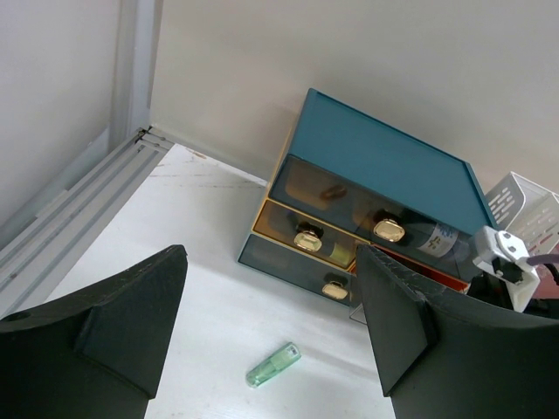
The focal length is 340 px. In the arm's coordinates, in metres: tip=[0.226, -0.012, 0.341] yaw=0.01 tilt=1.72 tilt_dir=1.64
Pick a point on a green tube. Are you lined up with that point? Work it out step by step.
Green tube: pixel (288, 353)
Going straight down, the gripper lands: below the picture
Error right in the picture ≈ 0.139 m
Error up in the picture ≈ 0.125 m
Picture right, in the arm's axes = (cos(yaw), sin(yaw)) = (cos(0.01), sin(0.01)) = (1.000, 0.010)
Picture up, in the arm's axes = (-sin(yaw), cos(yaw)) = (-0.010, 1.000)
Move = error right × picture right + error up × picture up = 0.139 × (1.000, 0.010) + 0.125 × (-0.010, 1.000) = (0.138, 0.126) m
Target = tip + move = (0.226, -0.012) + (0.138, 0.126) = (0.364, 0.114) m
Length of the move = √(0.138² + 0.126²) = 0.187 m
Lined up (within 0.02 m)? 0.187 ≥ 0.02, so no
